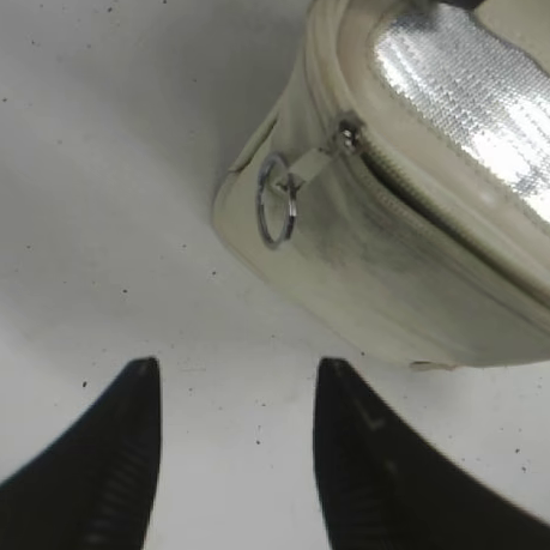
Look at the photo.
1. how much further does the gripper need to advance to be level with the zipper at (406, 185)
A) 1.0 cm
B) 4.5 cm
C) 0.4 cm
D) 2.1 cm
B) 4.5 cm
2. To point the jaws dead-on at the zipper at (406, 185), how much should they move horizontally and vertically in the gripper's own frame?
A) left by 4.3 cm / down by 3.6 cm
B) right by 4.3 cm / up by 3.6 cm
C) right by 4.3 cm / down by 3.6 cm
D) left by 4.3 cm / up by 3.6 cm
B) right by 4.3 cm / up by 3.6 cm
